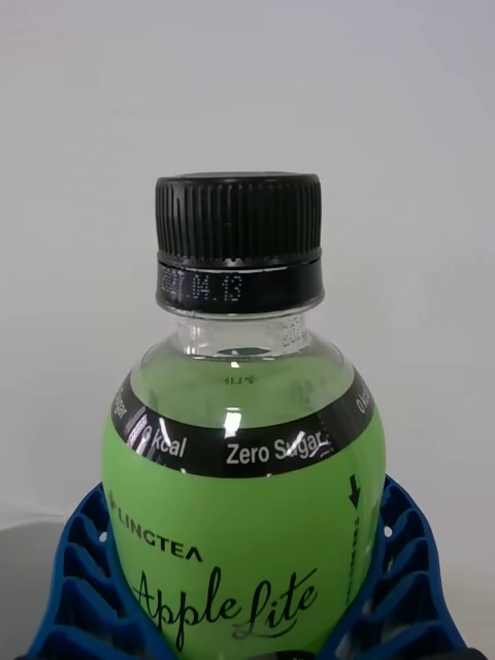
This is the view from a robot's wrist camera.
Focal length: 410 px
The z-distance from the camera to the point at (x=103, y=282) is 11 in.
The camera sees the point at (x=201, y=68) at a depth of 10 in.
The camera sees the point at (x=405, y=86) at a depth of 10 in.
